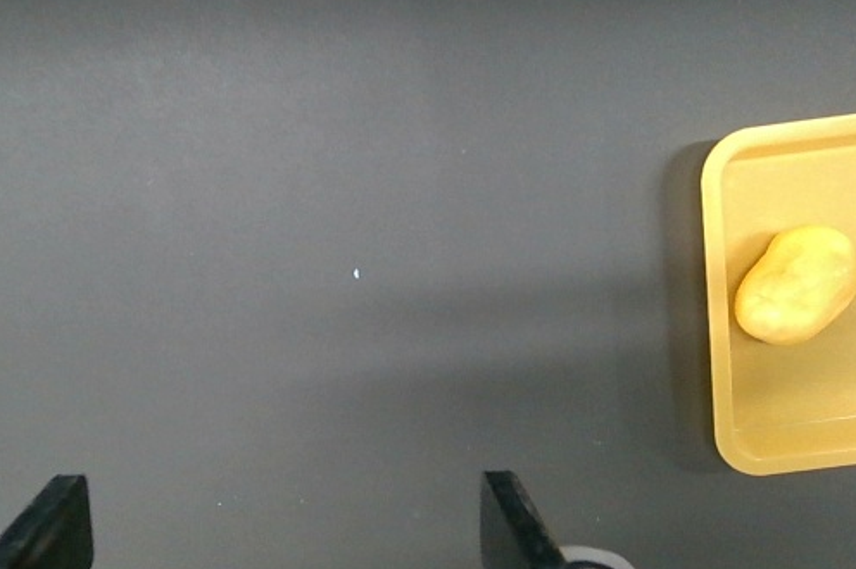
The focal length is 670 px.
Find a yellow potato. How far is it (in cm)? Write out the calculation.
Location: (805, 278)
Endpoints: (760, 339), (839, 233)
Apparent span = sqrt((839 - 760)^2 + (339 - 233)^2) = 132 px
True span: about 9.2 cm
Distance = focal length * true span / apparent span = 670 * 9.2 / 132 = 46.7 cm
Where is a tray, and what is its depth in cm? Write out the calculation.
Location: (794, 407)
Endpoints: (788, 123), (788, 471)
Apparent span = 471 - 123 = 348 px
True span: about 26.5 cm
Distance = focal length * true span / apparent span = 670 * 26.5 / 348 = 51.0 cm
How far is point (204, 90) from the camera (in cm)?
50.0
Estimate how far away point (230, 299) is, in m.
0.521
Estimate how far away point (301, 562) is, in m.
0.550
